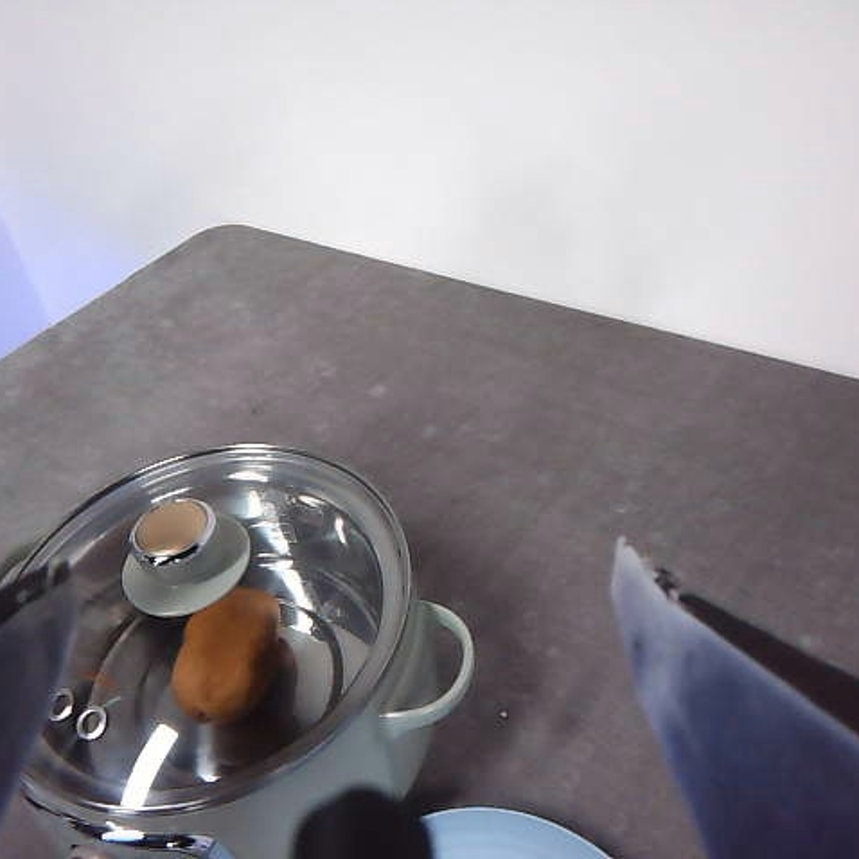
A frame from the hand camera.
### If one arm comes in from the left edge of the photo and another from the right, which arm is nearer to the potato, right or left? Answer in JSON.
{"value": "left"}

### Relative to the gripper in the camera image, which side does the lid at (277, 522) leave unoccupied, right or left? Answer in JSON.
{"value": "right"}

